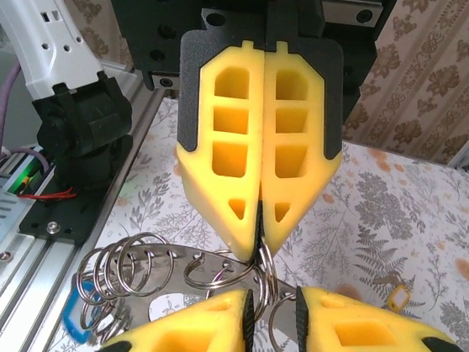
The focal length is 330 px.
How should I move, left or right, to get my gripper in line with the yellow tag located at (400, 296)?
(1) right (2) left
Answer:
1
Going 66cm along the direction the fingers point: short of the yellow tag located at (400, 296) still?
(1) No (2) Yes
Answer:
1
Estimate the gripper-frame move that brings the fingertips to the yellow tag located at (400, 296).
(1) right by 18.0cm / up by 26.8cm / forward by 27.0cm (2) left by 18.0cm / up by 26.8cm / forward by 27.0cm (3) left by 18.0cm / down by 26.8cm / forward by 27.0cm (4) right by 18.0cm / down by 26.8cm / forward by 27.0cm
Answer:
4
